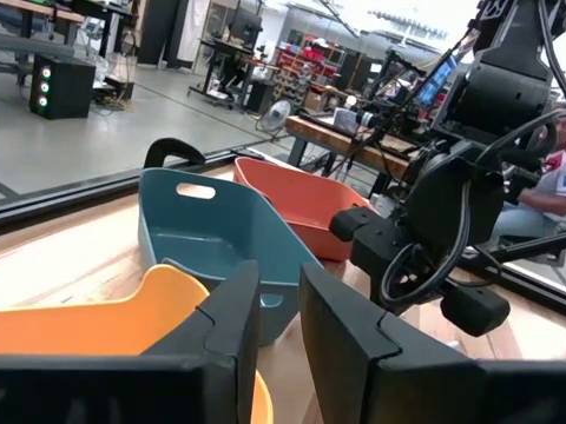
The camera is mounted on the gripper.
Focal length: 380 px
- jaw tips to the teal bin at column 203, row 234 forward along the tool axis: 0.35 meters
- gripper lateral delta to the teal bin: left 0.07 meters
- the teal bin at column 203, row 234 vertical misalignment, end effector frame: down 0.13 meters
